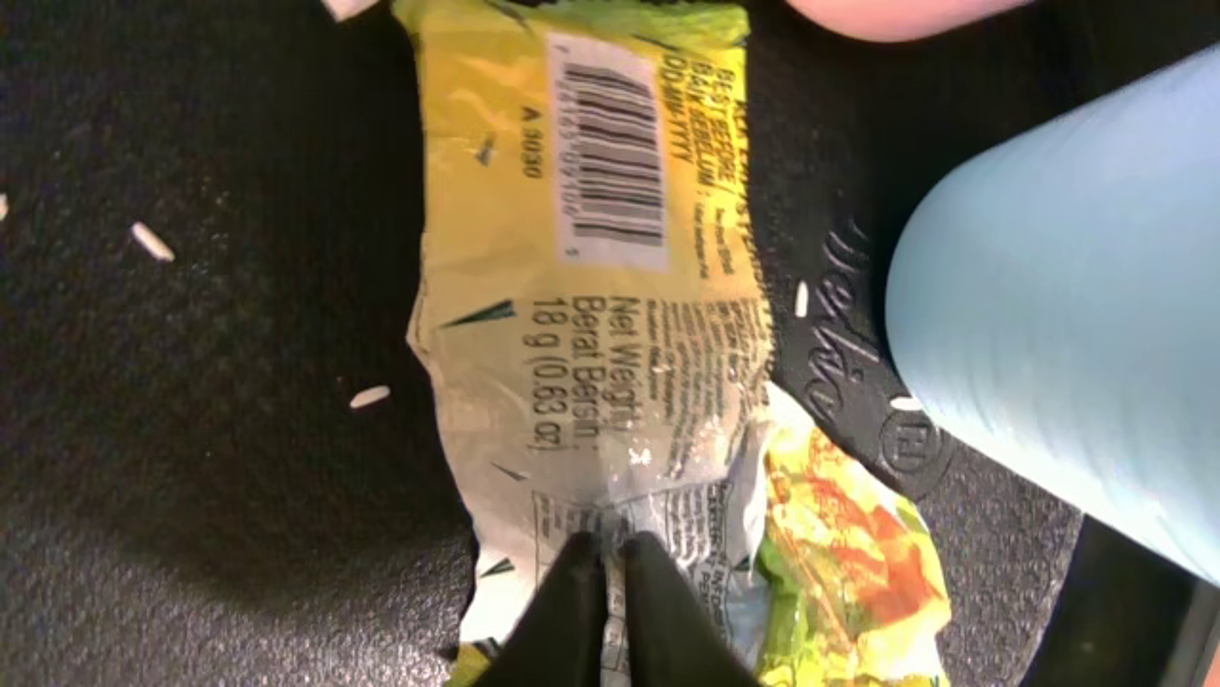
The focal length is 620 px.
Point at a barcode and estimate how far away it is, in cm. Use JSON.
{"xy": [603, 92], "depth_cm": 8.7}
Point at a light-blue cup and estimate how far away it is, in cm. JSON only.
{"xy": [1053, 292], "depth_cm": 7.5}
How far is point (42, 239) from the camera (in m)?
0.093
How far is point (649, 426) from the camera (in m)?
0.083
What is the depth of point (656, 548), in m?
0.083
